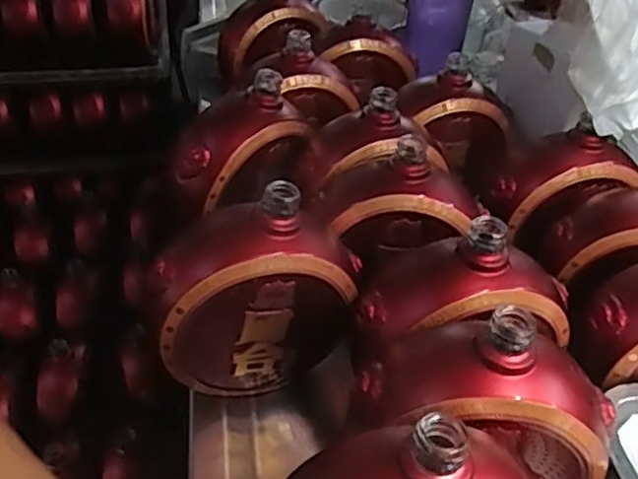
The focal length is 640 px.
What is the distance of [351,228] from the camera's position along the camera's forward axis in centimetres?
45.5

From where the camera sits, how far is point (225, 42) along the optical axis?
0.737 meters

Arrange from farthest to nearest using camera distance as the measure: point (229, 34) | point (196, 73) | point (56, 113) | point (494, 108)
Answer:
point (56, 113), point (196, 73), point (229, 34), point (494, 108)

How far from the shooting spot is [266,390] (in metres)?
0.457

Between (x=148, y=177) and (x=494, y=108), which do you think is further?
(x=148, y=177)

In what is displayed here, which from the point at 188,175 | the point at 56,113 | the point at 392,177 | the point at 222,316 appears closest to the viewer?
the point at 222,316

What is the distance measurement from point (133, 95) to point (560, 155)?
79.4cm

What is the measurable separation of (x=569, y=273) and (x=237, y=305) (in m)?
0.241

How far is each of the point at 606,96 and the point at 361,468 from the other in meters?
0.321

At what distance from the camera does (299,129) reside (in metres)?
0.531

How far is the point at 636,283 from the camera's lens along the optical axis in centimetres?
41.8

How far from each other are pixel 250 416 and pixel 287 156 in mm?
209

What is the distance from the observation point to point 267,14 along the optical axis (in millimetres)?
721

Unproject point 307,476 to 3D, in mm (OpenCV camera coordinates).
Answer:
(-5, 108, 295)

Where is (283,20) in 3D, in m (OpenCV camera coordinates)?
(-0.041, -0.250, 0.735)

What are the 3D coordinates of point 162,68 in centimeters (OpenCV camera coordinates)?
(-26.7, -29.2, 110.3)

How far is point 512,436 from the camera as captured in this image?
31.9 centimetres

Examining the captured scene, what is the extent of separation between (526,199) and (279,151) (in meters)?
0.202

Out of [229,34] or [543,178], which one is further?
[229,34]

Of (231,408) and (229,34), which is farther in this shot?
(229,34)

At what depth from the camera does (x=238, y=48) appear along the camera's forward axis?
743 millimetres

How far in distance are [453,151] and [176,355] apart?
32.5cm

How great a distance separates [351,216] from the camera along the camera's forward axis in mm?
451
